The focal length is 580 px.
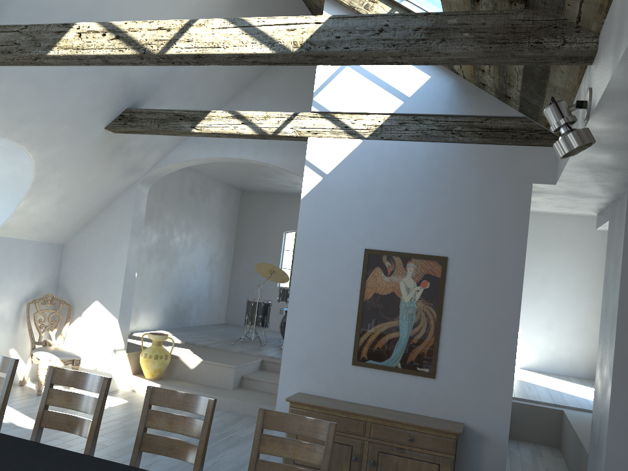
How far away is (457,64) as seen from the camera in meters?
3.33

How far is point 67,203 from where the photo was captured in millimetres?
7016

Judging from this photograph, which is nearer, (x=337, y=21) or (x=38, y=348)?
(x=337, y=21)

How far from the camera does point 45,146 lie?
5.93 metres

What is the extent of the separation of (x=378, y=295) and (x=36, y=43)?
3.33 metres

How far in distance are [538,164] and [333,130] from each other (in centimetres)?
184

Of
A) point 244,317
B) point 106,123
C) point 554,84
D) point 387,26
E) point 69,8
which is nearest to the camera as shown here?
point 387,26

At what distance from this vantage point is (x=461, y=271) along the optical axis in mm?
4935

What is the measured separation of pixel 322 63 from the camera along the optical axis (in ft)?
11.7

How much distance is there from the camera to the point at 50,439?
5.33 metres

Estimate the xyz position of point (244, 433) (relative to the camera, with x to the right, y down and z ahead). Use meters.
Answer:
(-0.75, 2.15, 6.23)

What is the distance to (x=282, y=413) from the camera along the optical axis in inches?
129

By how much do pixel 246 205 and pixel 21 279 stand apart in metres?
6.09

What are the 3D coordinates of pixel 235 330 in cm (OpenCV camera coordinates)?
(-156, 189, 1147)

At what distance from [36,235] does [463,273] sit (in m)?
5.28

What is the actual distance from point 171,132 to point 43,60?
76.5 inches

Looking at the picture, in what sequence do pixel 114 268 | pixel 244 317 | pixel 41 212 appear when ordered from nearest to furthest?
pixel 41 212 → pixel 114 268 → pixel 244 317

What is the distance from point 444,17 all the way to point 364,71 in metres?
2.23

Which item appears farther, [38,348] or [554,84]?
[38,348]

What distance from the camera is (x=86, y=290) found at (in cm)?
761

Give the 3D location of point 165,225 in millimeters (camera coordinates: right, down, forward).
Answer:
(-2591, -170, 10061)

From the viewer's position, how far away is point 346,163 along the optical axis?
5.34 m

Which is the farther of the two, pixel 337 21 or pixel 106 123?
pixel 106 123
